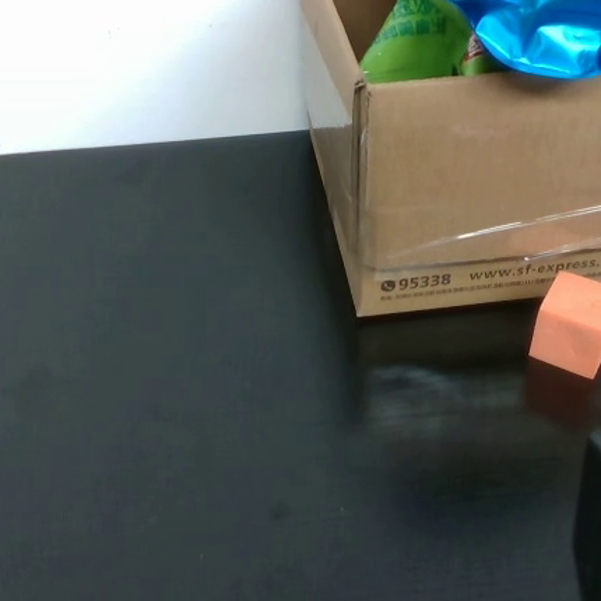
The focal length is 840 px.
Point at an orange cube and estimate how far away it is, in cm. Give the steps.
Location: (576, 326)
Edges: (560, 368), (590, 278)
Span in the image = sqrt((590 - 560)^2 + (368 - 278)^2) = 95 px
Physical span: about 5.2 cm
Depth = focal length * physical span / span in the image = 840 * 5.2 / 95 = 46.0 cm
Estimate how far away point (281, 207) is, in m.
0.584
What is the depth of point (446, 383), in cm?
45.4
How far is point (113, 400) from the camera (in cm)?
44.9
